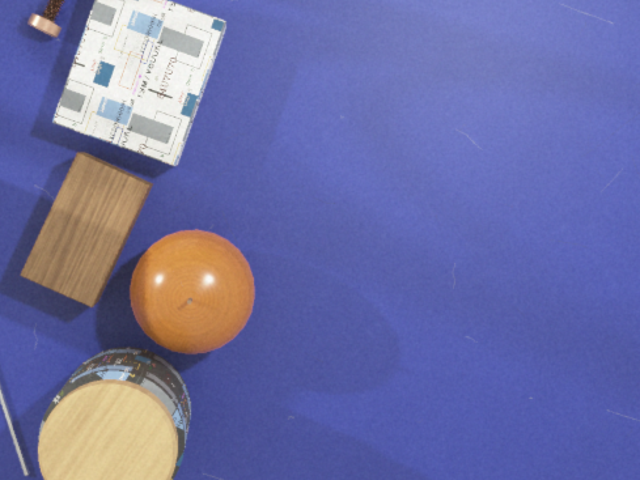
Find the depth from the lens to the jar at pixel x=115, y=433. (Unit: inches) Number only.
22.3
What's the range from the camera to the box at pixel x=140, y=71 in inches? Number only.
24.4
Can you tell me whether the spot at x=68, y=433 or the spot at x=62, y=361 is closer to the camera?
spot at x=68, y=433
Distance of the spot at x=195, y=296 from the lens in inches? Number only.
23.4
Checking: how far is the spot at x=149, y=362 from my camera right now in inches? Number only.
24.6
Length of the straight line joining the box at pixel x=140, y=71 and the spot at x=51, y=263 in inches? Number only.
4.9
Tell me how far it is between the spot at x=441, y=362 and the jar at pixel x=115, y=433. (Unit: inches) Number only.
8.6
